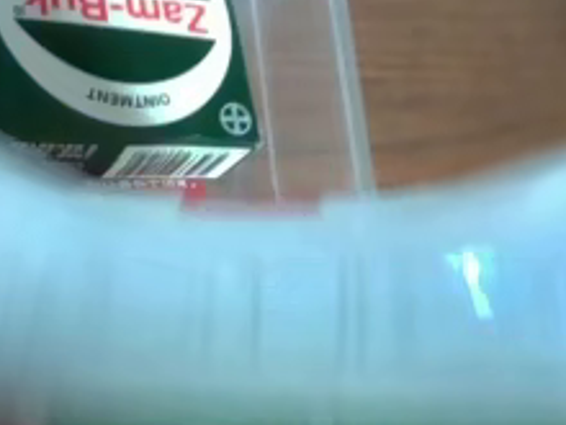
Q1. What is the distance between the camera and the spot at pixel (27,50) (centimeters)? Tell me briefly.
A1. The spot at pixel (27,50) sits about 16.8 centimetres away.

Q2. Please report how much more distance separates the camera from the spot at pixel (562,32) than from the spot at pixel (63,37). I need it in centimeters. Tell me briefly.
A2. 22.8 centimetres more distance.

Q3. please estimate depth for the spot at pixel (392,19)
I need it in centimeters. Tell me briefly.
A3. 34.9 centimetres, roughly.

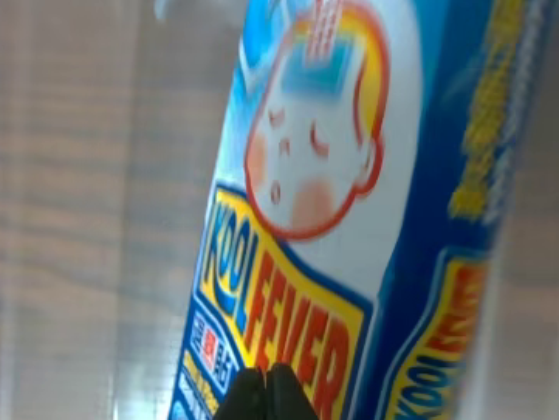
Q4. What is the distance between the camera and the spot at pixel (123,86) (centimeters)? Tell me briefly.
A4. The spot at pixel (123,86) sits about 19.5 centimetres away.

Q5. please estimate depth for the spot at pixel (118,208)
I need it in centimeters. Tell me briefly.
A5. 19.7 centimetres, roughly.

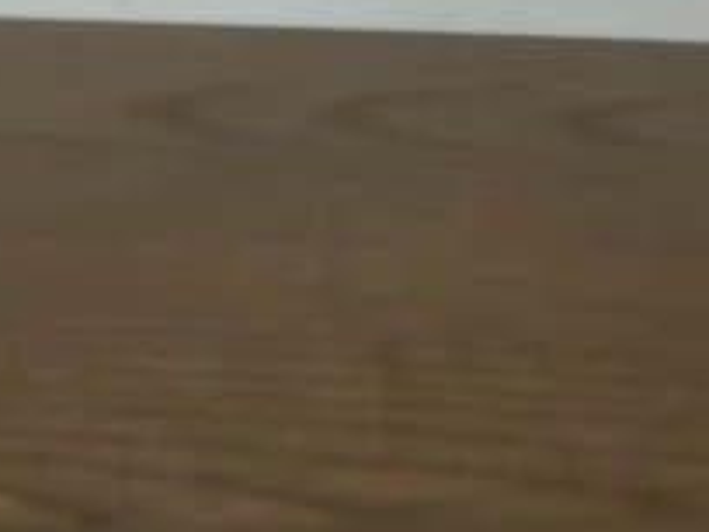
Q6. What is the distance between the camera and the spot at pixel (669,488) (centimeters)? Tell me briefly.
A6. The spot at pixel (669,488) sits about 34.8 centimetres away.

Q7. please estimate depth for the spot at pixel (241,231)
I need it in centimeters. Tell me briefly.
A7. 45.1 centimetres, roughly.

